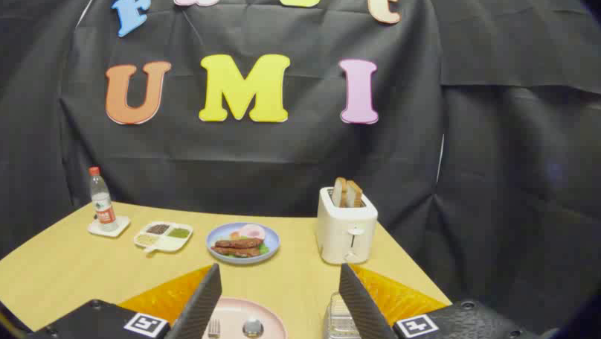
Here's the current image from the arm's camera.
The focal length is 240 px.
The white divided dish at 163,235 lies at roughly 56.5 cm from the camera.
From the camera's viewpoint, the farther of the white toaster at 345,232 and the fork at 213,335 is the white toaster.
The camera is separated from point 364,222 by 52.8 cm.
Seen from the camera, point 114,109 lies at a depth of 73.8 cm.
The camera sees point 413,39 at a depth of 86.0 cm.
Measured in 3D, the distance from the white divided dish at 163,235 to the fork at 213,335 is 38.4 cm.
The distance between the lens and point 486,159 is 71.9 cm.
